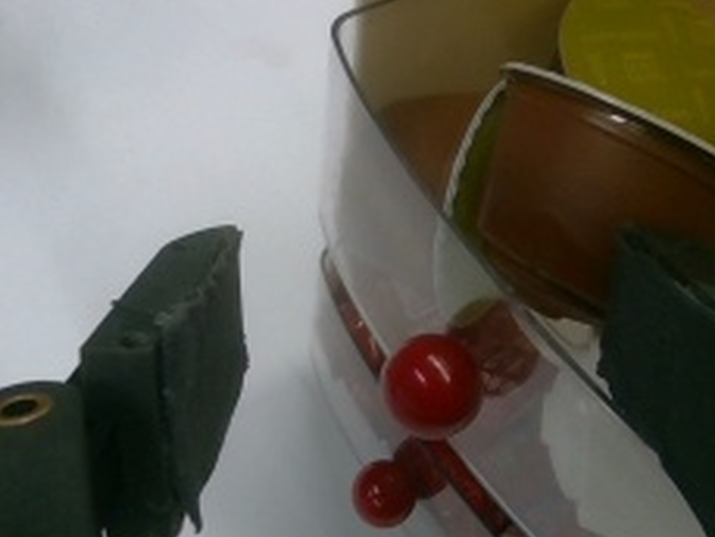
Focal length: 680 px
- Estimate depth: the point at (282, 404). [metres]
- Approx. 0.251 metres
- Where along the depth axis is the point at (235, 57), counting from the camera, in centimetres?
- Approx. 34.1 centimetres
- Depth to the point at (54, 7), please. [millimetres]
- Approx. 344 millimetres
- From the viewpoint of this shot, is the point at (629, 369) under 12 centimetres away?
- Yes
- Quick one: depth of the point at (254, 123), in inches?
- Approx. 12.6 inches
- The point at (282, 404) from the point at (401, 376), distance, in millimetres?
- Approx. 139 millimetres
